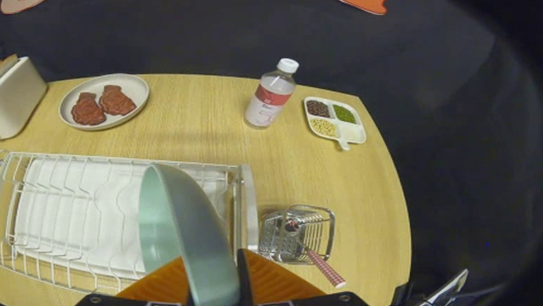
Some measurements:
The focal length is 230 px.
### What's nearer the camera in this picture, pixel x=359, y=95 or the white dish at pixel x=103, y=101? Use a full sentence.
Weighing pixel x=359, y=95 against the white dish at pixel x=103, y=101 for camera distance, the nearer is the white dish at pixel x=103, y=101.

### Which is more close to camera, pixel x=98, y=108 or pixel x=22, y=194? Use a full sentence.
In this photo, of pixel x=98, y=108 and pixel x=22, y=194, the one closer to the camera is pixel x=22, y=194.

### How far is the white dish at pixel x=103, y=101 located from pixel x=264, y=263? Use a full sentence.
Between the white dish at pixel x=103, y=101 and pixel x=264, y=263, the distance is 0.449 meters.

